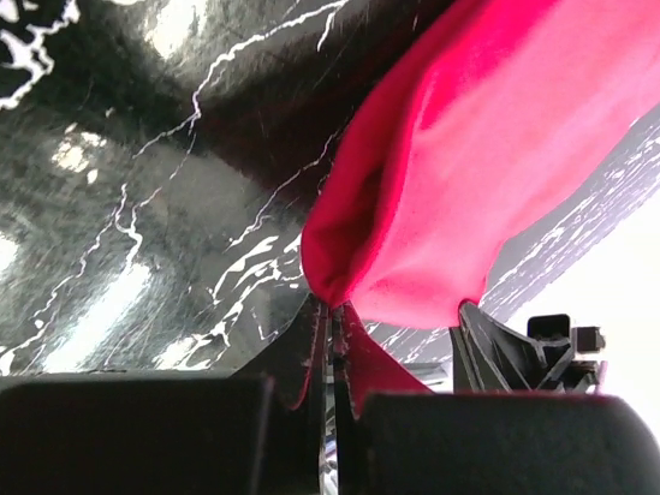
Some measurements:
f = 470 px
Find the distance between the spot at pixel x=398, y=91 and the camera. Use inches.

Around 5.7 in.

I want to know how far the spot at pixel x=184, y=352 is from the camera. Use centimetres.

Around 21.2 cm.

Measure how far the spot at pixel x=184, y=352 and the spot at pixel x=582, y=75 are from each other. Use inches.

Around 8.5 in.

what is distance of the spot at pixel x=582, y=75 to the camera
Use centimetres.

Around 20.3 cm.

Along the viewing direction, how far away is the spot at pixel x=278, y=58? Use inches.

Around 4.9 in.

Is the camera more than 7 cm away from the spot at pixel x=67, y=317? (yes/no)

Yes.

